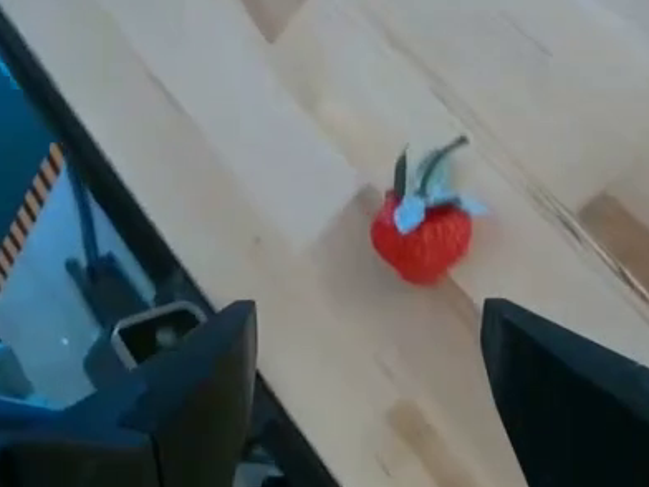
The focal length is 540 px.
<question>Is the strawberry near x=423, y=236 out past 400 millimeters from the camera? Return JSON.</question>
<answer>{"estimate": false}</answer>
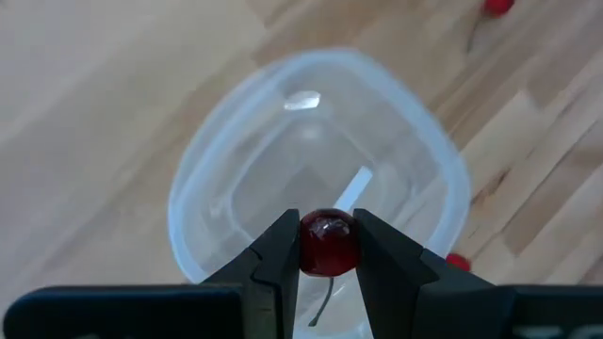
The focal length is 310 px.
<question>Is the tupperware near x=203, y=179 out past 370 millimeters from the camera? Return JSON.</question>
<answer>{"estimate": false}</answer>
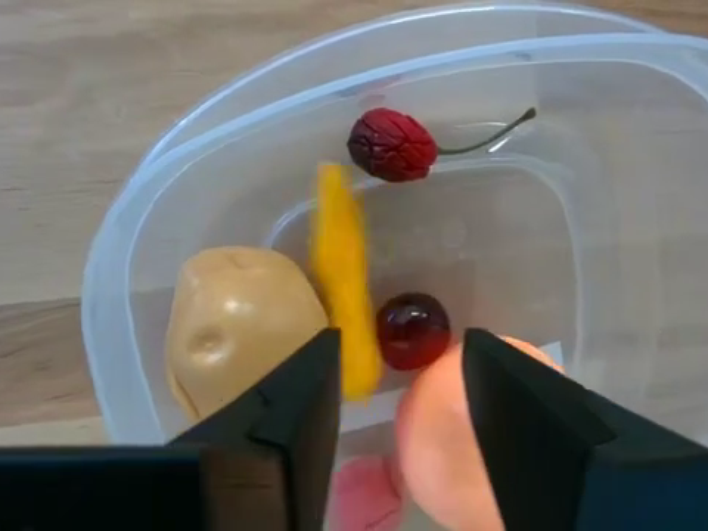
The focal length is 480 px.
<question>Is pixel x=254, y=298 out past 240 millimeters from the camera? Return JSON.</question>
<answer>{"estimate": false}</answer>
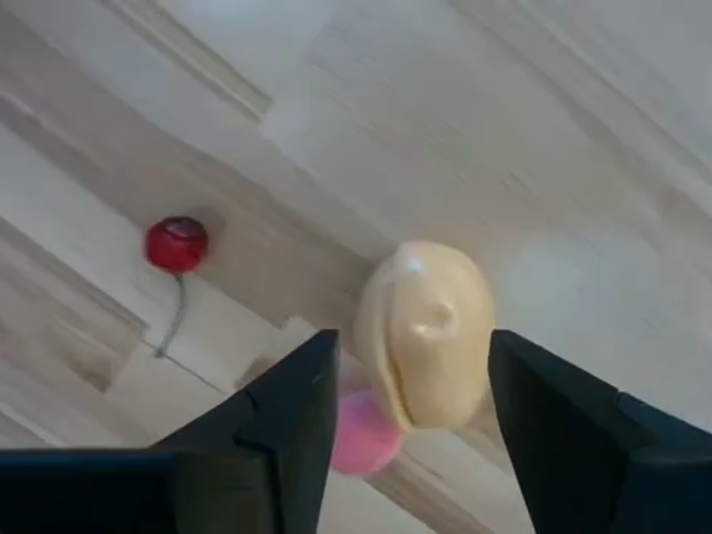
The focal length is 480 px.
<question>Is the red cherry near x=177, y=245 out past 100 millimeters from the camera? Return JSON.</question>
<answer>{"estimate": true}</answer>
